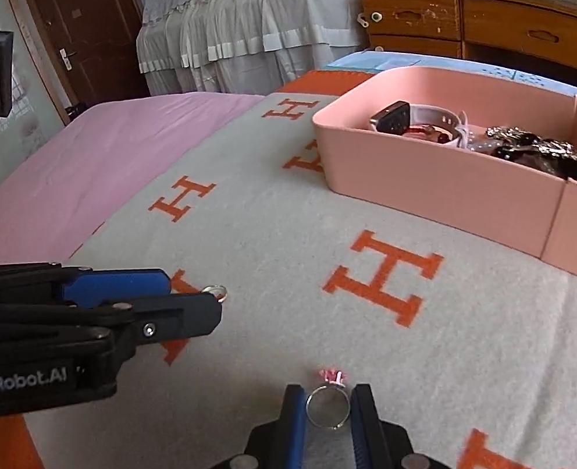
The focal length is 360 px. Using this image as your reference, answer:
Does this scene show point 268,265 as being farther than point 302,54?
No

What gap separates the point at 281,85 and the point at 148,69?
1.127 m

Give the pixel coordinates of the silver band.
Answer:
(217,293)

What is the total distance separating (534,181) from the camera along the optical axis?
124 millimetres

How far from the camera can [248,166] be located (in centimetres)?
27.3

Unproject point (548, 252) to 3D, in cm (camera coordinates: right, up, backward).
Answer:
(12.3, -0.3, -13.7)

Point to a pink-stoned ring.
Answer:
(326, 405)

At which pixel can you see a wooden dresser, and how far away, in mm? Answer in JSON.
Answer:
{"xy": [547, 36], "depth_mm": 666}

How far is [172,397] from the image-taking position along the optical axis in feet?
0.464

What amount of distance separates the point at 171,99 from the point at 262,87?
1.703 feet

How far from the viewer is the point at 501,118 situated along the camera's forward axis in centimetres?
22.5

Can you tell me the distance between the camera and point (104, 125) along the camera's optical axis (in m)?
1.131

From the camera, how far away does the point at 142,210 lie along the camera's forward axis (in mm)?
273

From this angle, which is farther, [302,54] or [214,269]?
[302,54]

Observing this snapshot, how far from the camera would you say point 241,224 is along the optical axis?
0.219m

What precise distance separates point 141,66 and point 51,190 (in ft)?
4.908

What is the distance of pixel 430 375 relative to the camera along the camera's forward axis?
0.389 feet

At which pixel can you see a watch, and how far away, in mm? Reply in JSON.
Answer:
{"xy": [393, 118], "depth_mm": 216}

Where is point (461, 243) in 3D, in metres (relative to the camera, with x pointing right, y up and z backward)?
(0.086, -0.002, -0.163)

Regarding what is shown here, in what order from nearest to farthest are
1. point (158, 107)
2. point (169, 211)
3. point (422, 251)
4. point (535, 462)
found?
point (535, 462) → point (422, 251) → point (169, 211) → point (158, 107)

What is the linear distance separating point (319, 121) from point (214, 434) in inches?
6.83

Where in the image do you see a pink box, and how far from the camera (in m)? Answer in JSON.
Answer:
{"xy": [442, 193], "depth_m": 0.164}
